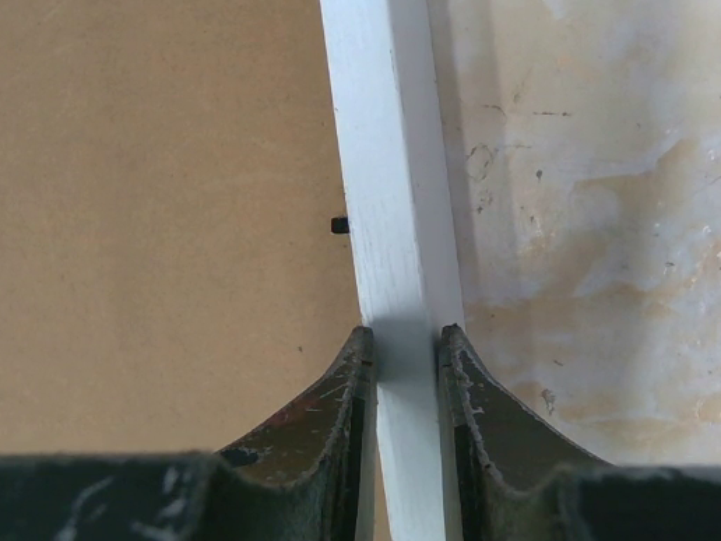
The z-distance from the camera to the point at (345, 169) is 146 mm.
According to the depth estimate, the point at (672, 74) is 130 mm from the camera.
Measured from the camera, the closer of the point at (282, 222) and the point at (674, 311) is the point at (674, 311).
